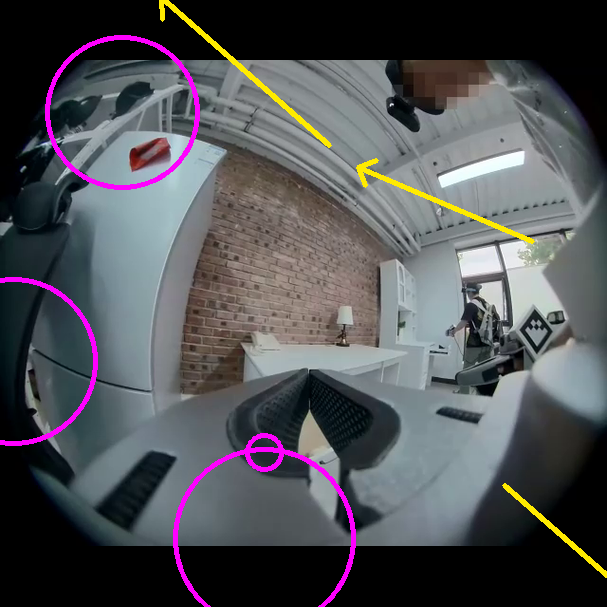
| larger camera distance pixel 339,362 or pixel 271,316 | pixel 271,316 |
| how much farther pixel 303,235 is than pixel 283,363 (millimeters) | 682 |
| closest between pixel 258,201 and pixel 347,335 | pixel 258,201 |
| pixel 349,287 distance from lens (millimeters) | 1574 |
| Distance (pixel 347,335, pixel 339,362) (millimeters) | 843 |
